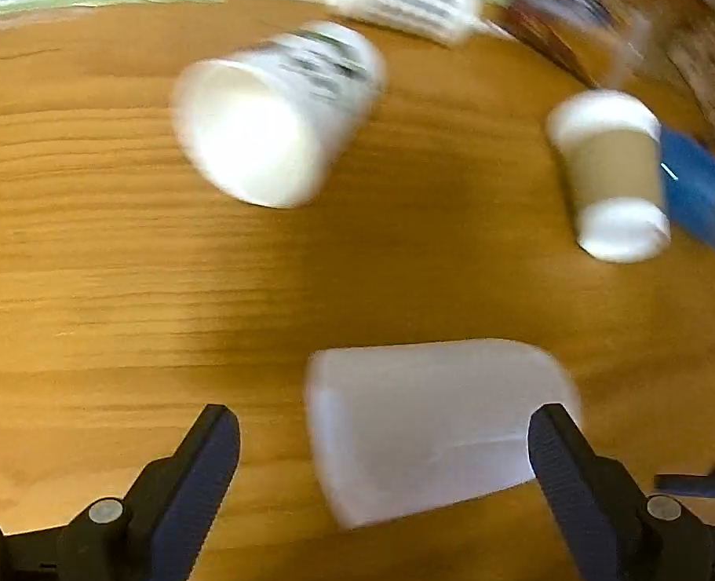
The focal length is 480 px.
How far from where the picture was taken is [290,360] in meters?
0.204

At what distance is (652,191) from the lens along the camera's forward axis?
0.238 metres

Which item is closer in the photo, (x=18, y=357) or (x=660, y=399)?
(x=18, y=357)

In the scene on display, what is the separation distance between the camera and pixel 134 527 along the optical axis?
0.232 feet

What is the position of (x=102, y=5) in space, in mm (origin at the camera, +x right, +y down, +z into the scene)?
(-183, -200, 262)

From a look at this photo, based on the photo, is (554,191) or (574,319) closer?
(574,319)

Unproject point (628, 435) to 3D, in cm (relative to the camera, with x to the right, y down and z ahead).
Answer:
(15.2, 8.2, 23.3)

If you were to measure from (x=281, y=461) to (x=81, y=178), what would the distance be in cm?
16.8

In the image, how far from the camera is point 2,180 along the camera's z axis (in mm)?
198

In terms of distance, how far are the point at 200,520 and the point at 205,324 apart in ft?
0.400

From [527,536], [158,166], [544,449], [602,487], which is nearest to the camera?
[602,487]

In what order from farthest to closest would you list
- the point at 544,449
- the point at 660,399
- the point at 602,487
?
the point at 660,399 → the point at 544,449 → the point at 602,487

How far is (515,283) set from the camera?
0.252 metres

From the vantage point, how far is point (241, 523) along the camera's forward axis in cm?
17.1

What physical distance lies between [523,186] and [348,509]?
214 millimetres

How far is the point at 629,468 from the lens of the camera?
0.224m

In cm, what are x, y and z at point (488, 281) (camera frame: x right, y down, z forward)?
(6.9, -0.5, 24.8)

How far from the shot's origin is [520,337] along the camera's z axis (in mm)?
240

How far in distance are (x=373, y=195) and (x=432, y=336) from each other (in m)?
0.080

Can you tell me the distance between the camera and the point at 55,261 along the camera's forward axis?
19.1 centimetres

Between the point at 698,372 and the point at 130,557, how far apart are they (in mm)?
338

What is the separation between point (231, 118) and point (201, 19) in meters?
0.139
